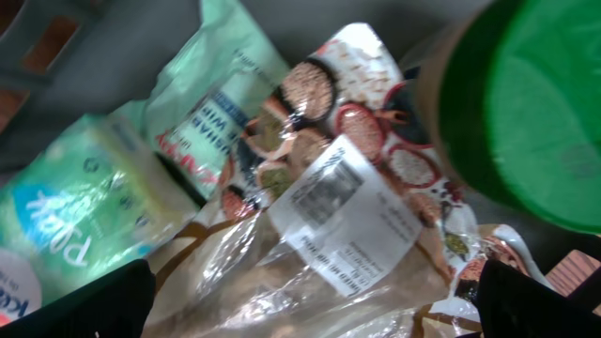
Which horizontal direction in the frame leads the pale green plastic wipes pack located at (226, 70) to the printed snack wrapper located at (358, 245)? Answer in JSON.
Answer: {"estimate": "right"}
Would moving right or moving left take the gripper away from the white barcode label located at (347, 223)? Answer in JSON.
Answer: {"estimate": "left"}
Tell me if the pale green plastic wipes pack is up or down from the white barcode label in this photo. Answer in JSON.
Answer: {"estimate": "up"}
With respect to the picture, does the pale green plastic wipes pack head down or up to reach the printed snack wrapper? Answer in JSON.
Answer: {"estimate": "down"}
